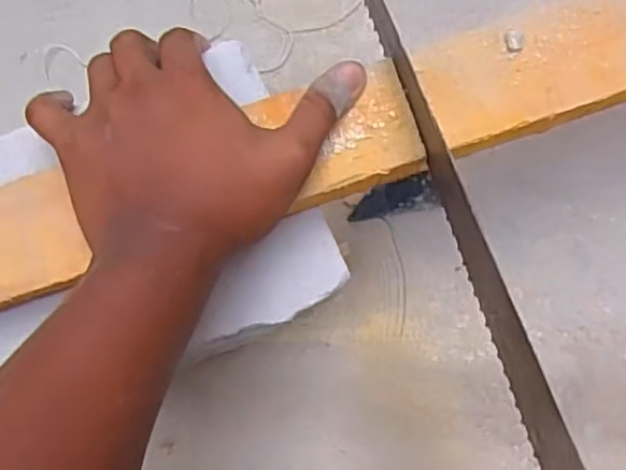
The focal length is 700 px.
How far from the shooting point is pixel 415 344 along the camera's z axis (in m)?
0.48

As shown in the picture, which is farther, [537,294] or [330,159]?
[537,294]

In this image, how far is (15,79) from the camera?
49.3cm

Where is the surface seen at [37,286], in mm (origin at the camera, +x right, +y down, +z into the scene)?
(-135, 25, 344)

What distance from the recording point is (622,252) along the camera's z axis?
47.9 cm

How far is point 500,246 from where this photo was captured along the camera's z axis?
47.6cm

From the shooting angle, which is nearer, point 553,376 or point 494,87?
point 494,87

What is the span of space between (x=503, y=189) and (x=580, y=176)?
0.06 metres

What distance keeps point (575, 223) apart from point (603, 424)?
132 millimetres

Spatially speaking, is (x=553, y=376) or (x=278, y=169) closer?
(x=278, y=169)

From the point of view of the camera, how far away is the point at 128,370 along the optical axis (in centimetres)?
25.0

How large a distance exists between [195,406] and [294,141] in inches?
8.30

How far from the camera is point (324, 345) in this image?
0.48 m

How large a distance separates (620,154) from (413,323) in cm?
18.5

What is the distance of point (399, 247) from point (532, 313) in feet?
0.32

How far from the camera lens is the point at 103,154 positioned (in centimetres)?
31.8

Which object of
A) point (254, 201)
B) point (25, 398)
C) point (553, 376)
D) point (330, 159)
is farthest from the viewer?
point (553, 376)

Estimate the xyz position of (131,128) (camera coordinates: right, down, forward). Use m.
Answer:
(-0.082, -0.048, 0.316)

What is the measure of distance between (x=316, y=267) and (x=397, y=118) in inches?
3.56

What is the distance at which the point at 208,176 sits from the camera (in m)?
0.30

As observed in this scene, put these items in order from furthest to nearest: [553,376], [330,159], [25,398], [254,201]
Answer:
[553,376] > [330,159] > [254,201] > [25,398]

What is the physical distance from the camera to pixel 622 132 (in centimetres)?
48.6

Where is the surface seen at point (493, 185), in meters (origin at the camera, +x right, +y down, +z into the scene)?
(0.122, -0.034, 0.475)
